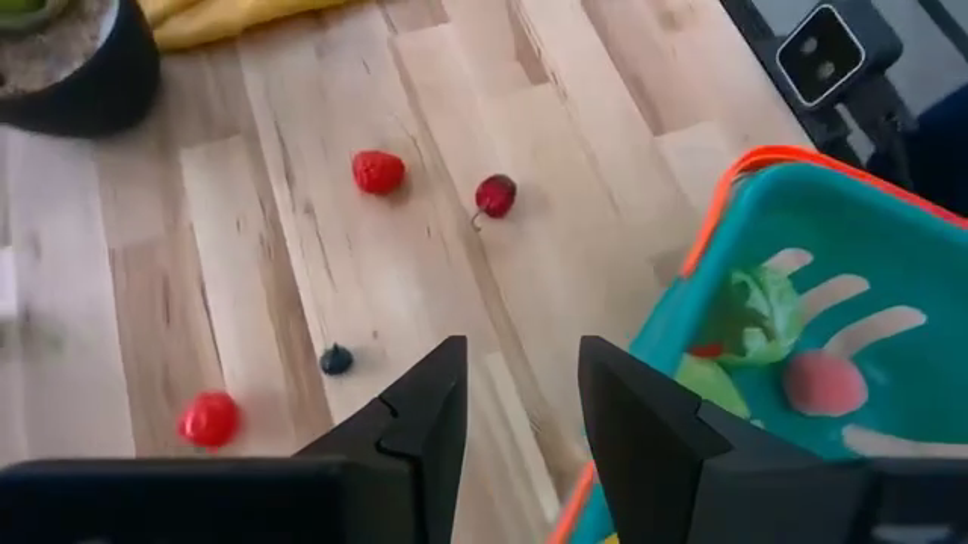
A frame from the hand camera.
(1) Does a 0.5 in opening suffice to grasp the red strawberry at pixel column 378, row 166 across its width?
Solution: No.
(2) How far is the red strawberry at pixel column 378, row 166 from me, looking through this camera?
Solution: 25.7 cm.
